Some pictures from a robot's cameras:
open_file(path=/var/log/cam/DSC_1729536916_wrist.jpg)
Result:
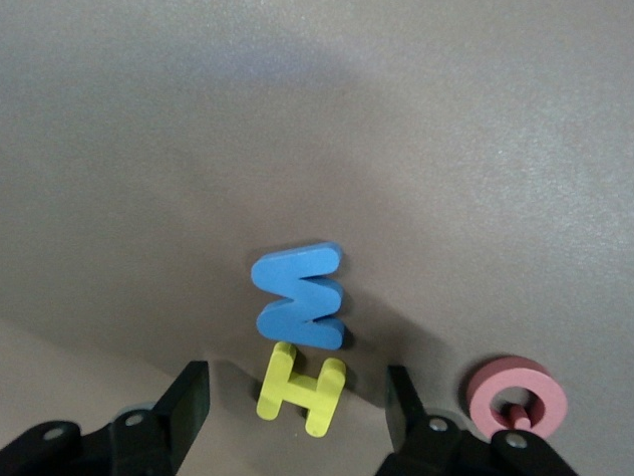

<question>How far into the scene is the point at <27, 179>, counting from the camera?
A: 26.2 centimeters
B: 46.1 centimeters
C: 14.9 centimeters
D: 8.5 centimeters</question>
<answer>C</answer>
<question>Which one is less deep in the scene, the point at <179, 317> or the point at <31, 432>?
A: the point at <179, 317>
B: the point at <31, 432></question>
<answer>B</answer>
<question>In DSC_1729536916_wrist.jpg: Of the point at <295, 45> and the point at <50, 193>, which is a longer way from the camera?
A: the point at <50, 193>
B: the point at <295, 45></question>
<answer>A</answer>
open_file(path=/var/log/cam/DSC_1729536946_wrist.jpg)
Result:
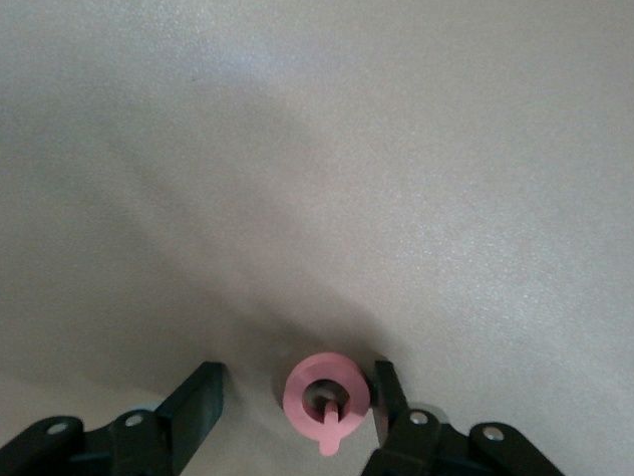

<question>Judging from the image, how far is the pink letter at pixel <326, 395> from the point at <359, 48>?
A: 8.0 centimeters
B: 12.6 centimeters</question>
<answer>B</answer>
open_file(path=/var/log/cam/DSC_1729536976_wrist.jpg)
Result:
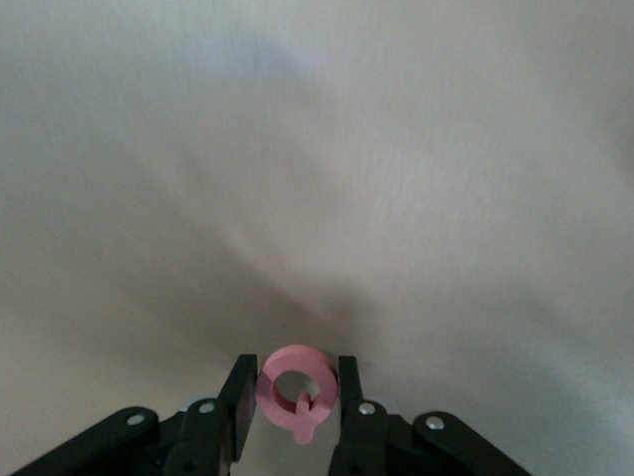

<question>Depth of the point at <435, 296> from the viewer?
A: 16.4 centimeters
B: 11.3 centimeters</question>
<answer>A</answer>
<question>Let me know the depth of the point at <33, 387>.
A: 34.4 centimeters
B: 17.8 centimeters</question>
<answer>B</answer>
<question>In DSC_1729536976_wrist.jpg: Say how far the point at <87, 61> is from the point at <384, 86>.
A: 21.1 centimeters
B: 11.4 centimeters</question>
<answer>B</answer>
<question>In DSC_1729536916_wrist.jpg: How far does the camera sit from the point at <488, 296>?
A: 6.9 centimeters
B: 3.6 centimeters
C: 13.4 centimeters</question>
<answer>C</answer>
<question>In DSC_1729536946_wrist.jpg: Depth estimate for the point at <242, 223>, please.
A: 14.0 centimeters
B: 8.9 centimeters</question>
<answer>A</answer>
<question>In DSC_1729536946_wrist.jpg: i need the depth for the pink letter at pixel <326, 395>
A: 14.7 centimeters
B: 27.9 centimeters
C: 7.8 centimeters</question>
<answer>A</answer>
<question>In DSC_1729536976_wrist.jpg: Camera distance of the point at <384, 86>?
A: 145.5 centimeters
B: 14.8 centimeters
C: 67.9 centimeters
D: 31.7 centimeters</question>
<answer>B</answer>
